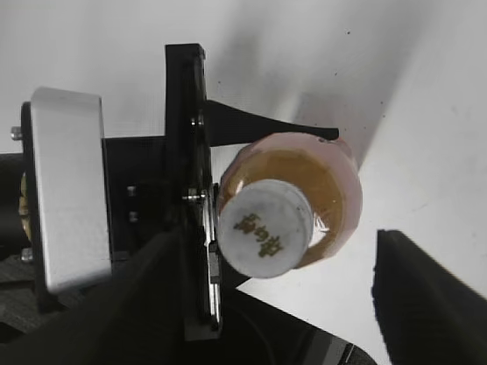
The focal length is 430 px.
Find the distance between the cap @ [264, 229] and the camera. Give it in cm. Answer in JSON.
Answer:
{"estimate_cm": 12.0}
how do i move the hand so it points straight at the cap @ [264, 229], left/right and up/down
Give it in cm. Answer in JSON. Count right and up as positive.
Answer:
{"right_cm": -0.4, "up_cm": 0.9}
